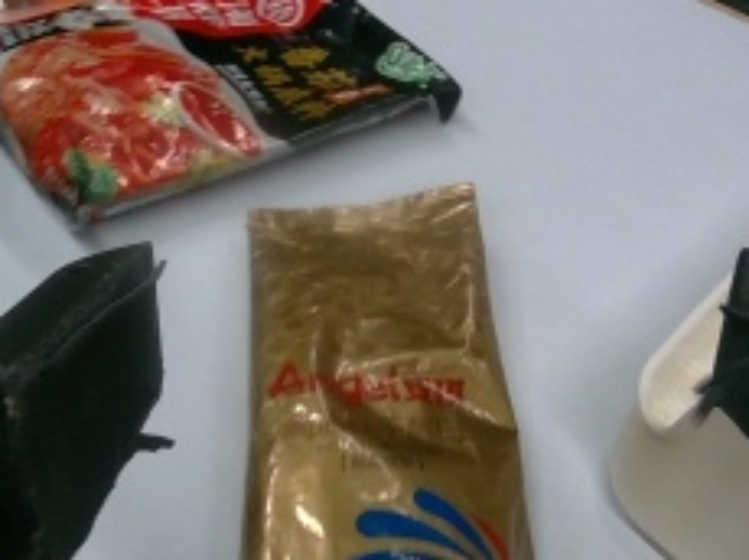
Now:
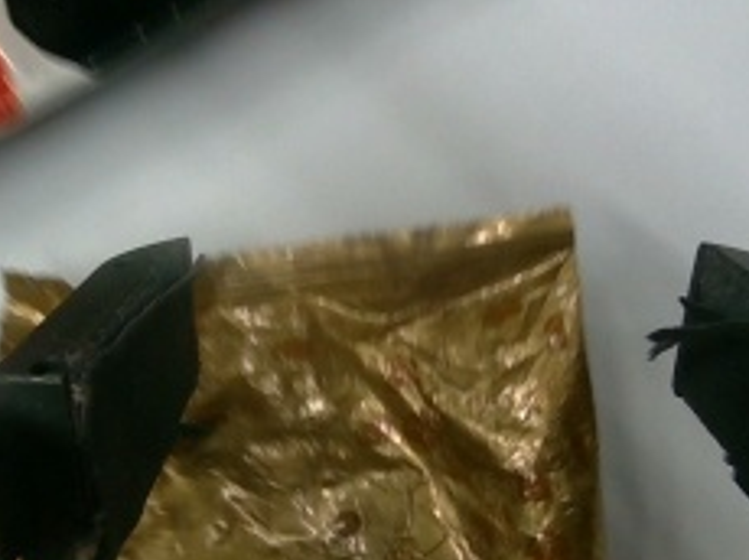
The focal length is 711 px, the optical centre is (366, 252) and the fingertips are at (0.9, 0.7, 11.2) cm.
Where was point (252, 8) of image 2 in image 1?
[340, 143]
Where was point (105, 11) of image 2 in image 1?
[293, 125]
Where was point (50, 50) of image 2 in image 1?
[273, 135]
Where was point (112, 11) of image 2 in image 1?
[295, 125]
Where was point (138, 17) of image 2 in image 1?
[307, 128]
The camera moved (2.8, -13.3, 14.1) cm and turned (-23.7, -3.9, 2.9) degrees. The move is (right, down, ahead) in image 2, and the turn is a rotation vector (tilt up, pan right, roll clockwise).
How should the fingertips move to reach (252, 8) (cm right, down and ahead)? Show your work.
Match in image 1: (340, 143)
Lens distortion: small
Corrected for the turn = (340, 143) rotated by (23.7, 3.9, -2.9) degrees = (374, -199)
Disparity in y = -199 - 8 = -207 px
Pixels from centre = -199 - 252 = -451 px
Depth = (focal length * move down - pixels from centre * move ahead) / disparity = (711 * (-13.3) - (-451) * 14.1) / (-207) = (-9456.3 - (-6359.1)) / (-207) = -3097.2 / (-207) = 15.0 cm
Right of the camera = (x - centre x) * depth / focal length = (252 - 366) * 15.0 / 711 = -2.4 cm
Down from the camera = (y - centre y) * depth / focal length = (8 - 252) * 15.0 / 711 = -5.1 cm
From the fingertips = (right, down, depth) - fingertips = (-2.4, -5.1, 15.0) - (0.9, 0.7, 11.2) = (-3.3, -5.8, 3.8) cm
Between the fingers? no
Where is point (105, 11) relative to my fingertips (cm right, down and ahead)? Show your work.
Match in image 1: (293, 125)
Lens distortion: small
Corrected for the turn = (293, 125) rotated by (23.7, 3.9, -2.9) degrees = (318, -219)
Disparity in y = -219 - 11 = -230 px
Pixels from centre = -219 - 252 = -471 px
Depth = (focal length * move down - pixels from centre * move ahead) / disparity = (711 * (-13.3) - (-471) * 14.1) / (-230) = (-9456.3 - (-6641.1)) / (-230) = -2815.2 / (-230) = 12.2 cm
Right of the camera = (x - centre x) * depth / focal length = (105 - 366) * 12.2 / 711 = -4.5 cm
Down from the camera = (y - centre y) * depth / focal length = (11 - 252) * 12.2 / 711 = -4.1 cm
From the fingertips = (right, down, depth) - fingertips = (-4.5, -4.1, 12.2) - (0.9, 0.7, 11.2) = (-5.4, -4.8, 1.0) cm
Between the fingers? no
